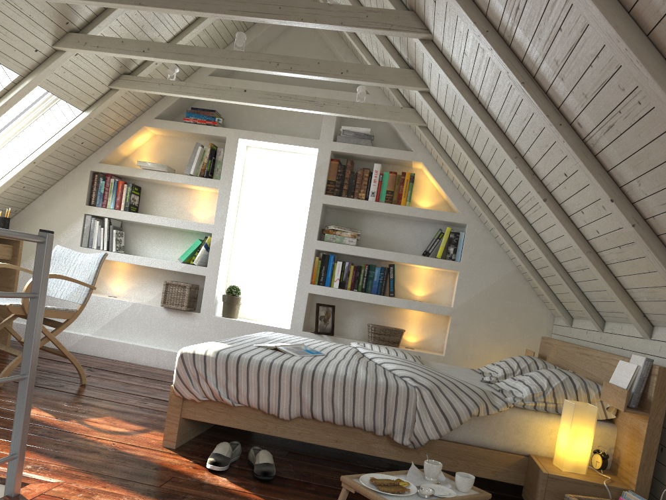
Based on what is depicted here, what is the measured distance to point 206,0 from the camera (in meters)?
2.66

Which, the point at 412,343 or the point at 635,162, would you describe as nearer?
the point at 635,162

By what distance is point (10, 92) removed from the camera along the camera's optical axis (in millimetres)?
3494

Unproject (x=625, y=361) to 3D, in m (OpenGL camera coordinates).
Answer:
(1.15, -0.44, -2.26)

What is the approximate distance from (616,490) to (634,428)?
0.24 metres

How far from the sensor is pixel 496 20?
1.87 metres

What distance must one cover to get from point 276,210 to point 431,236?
1246mm

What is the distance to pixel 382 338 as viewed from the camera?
413cm

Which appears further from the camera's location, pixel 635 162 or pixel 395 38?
pixel 395 38

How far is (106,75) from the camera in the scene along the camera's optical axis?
12.9ft

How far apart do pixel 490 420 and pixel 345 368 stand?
63cm

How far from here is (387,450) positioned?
2306mm

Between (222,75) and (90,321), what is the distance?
214 cm

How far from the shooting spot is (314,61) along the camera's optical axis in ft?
10.5

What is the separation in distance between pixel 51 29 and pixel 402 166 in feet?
7.83

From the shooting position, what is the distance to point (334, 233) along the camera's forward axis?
427cm

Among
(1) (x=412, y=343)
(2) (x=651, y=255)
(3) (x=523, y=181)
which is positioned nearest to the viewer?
(2) (x=651, y=255)

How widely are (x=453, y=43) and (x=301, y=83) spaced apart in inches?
94.5

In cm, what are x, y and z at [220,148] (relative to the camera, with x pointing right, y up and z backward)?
(-83, 74, -446)

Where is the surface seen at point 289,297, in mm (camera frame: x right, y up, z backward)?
(-342, -371, -4574)

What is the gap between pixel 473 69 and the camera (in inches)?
92.1

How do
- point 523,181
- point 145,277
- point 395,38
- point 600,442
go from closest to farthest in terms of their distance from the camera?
point 600,442 < point 523,181 < point 395,38 < point 145,277

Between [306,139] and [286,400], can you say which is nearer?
[286,400]
